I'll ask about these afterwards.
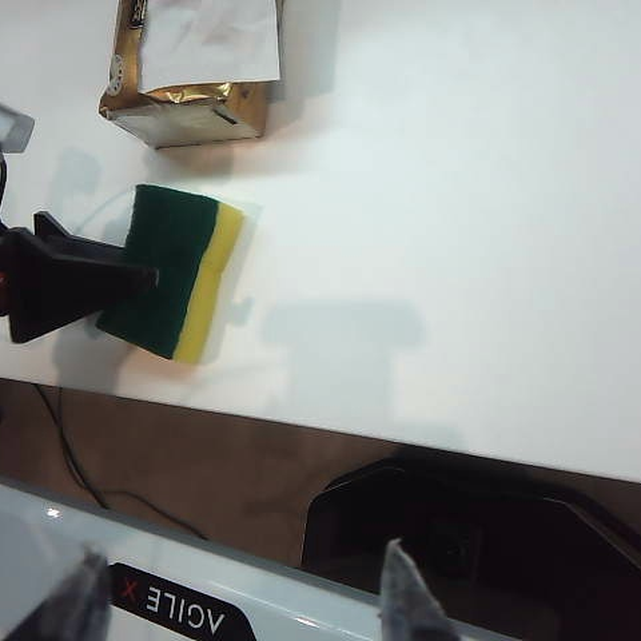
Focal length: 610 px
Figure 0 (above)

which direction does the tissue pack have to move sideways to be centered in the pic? Right.
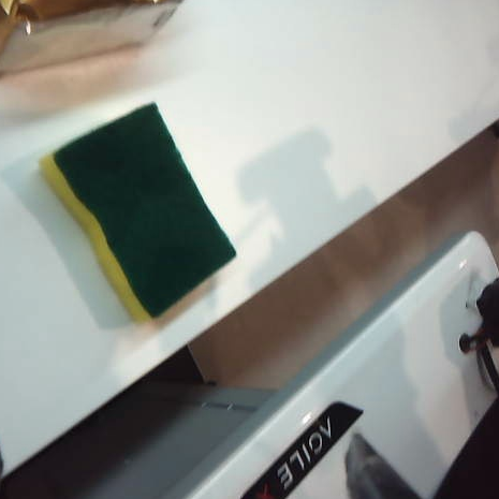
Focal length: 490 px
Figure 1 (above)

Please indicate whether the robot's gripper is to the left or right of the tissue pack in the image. Right.
